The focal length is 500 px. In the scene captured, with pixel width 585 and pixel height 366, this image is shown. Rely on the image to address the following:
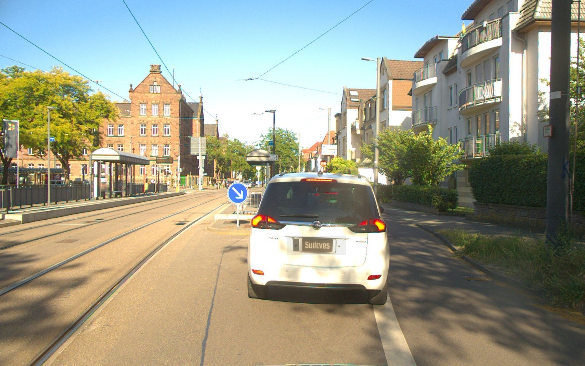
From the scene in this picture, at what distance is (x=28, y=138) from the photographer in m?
49.1

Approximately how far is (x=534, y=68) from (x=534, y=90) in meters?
0.99

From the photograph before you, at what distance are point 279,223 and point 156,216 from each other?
15976 mm

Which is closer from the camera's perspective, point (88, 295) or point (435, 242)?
point (88, 295)

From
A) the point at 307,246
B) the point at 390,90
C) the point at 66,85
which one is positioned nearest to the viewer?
the point at 307,246

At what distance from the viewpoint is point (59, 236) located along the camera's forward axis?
44.6 ft

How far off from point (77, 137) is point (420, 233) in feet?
149

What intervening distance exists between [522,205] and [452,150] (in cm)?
1369

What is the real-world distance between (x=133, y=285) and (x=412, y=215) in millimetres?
17848

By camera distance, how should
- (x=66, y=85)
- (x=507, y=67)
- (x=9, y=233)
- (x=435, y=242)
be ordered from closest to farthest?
1. (x=435, y=242)
2. (x=9, y=233)
3. (x=507, y=67)
4. (x=66, y=85)

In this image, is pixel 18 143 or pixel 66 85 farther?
pixel 66 85

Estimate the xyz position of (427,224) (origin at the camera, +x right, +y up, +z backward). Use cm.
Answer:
(485, -143, -1777)

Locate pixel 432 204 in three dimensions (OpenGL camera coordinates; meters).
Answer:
(6.80, -0.98, -24.06)

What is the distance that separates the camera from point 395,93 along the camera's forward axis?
49.8 meters

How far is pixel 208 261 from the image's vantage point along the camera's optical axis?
31.3 feet

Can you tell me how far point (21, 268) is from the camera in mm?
8750

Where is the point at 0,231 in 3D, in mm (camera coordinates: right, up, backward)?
(-8684, -1377, -14864)

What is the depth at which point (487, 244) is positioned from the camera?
1024cm

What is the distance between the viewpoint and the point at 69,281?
768 centimetres

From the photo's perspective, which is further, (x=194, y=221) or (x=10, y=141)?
(x=10, y=141)

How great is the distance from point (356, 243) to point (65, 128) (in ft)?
169

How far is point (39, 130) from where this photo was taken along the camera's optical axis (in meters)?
48.9

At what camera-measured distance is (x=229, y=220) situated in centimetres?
1740
